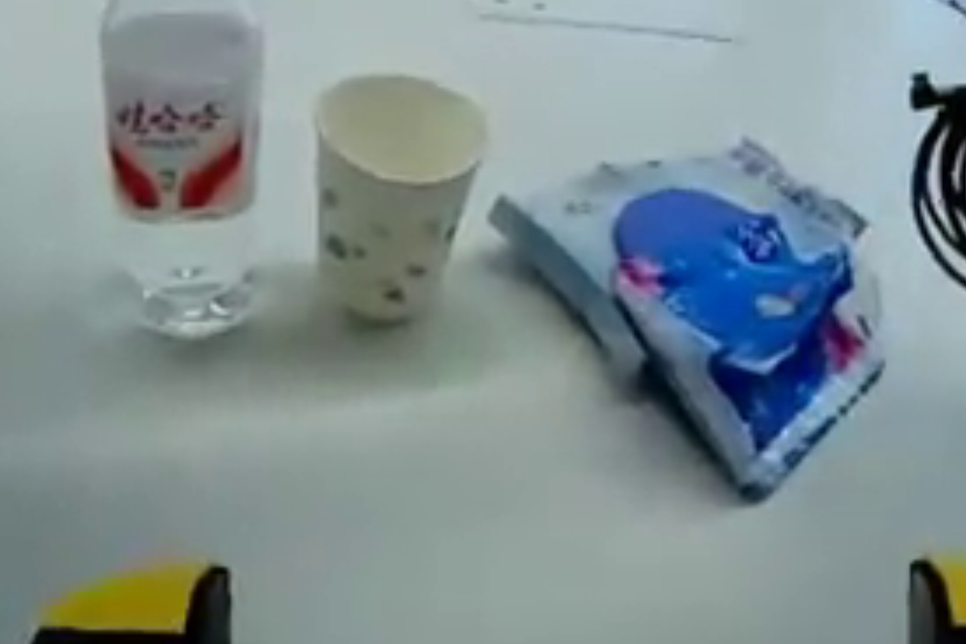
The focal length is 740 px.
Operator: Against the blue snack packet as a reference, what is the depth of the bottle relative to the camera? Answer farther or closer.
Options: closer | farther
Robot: closer
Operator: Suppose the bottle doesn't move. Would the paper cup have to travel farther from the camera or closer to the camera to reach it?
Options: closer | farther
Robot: closer
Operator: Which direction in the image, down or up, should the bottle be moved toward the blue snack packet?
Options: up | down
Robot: down
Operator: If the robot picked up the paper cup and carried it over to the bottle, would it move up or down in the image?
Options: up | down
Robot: up
